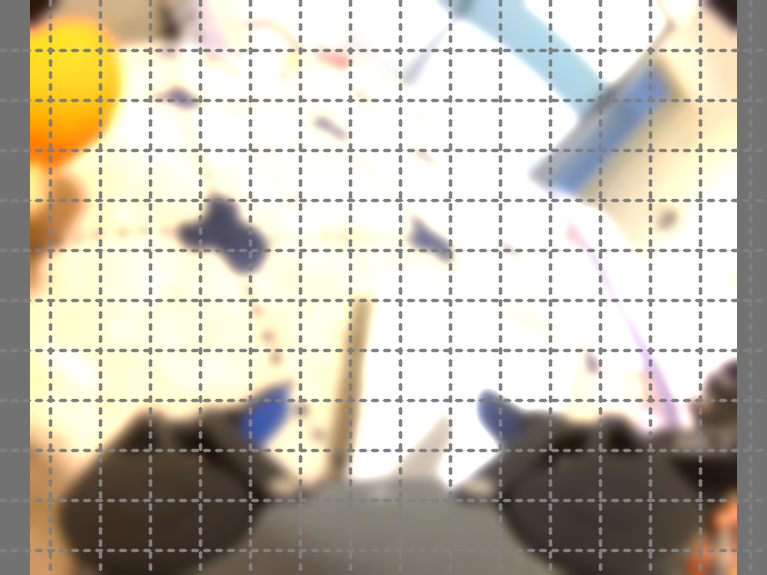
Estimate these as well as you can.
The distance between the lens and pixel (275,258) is 20 centimeters.
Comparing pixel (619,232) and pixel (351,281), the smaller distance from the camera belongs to pixel (351,281).
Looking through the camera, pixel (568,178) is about 251 centimeters away.
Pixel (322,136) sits 35 centimeters from the camera.
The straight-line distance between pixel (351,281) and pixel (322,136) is 24 centimeters.
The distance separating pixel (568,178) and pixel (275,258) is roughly 316 centimeters.
